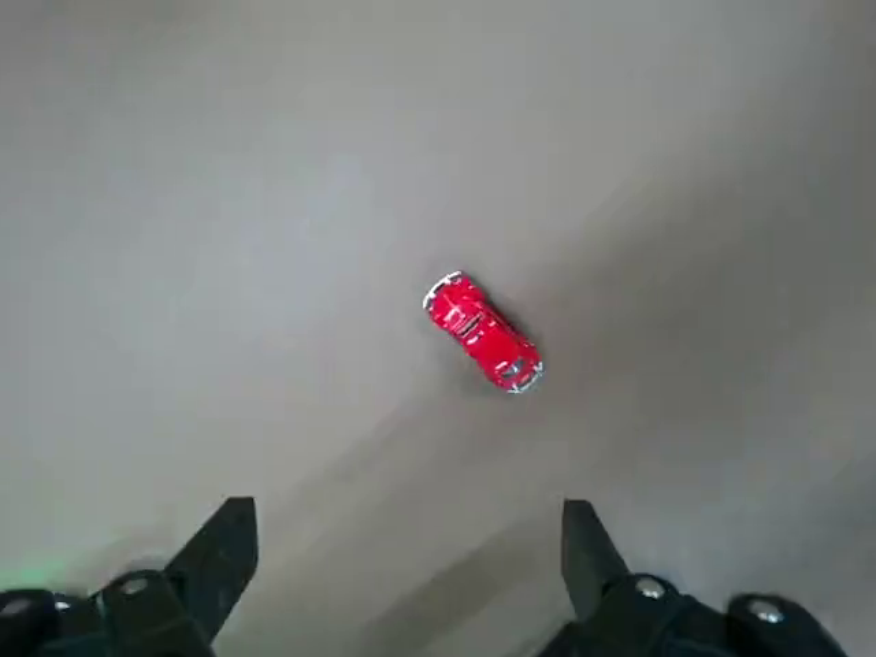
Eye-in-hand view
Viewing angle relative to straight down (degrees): 10°
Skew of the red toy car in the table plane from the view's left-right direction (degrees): 45°
